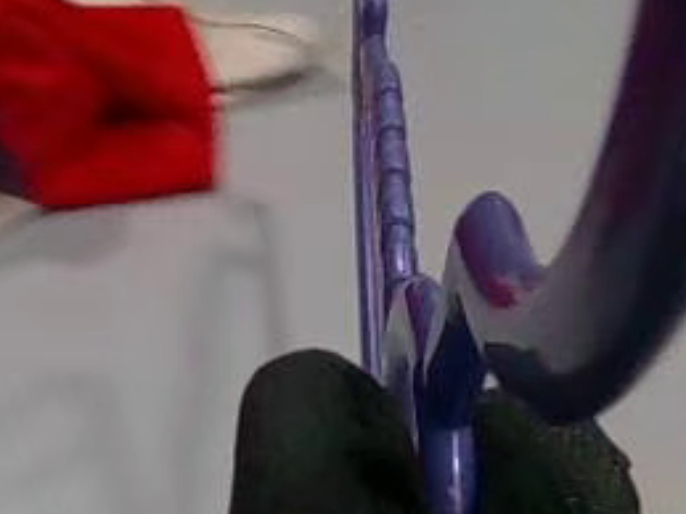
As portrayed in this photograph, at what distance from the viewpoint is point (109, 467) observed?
24.5 centimetres

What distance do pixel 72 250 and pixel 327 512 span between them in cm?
26.8

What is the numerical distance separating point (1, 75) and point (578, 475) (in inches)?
10.90

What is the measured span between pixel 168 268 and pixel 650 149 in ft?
0.909

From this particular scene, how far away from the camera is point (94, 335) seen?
28.8 centimetres

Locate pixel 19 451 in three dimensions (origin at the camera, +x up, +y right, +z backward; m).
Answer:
(-0.045, -0.075, -0.247)

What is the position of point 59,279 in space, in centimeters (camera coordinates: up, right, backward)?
(-0.7, -8.1, -30.9)

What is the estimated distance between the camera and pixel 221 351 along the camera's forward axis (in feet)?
0.938

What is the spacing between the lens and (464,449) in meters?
0.079

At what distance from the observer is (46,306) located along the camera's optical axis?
0.974 ft

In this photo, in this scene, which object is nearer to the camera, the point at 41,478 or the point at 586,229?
the point at 586,229

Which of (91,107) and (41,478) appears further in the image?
(91,107)

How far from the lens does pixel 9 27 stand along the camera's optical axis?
12.45 inches

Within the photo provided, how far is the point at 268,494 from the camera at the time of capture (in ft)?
0.235

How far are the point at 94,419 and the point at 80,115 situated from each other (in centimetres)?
12.1

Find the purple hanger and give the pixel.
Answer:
(406, 266)

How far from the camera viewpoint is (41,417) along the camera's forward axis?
258 mm
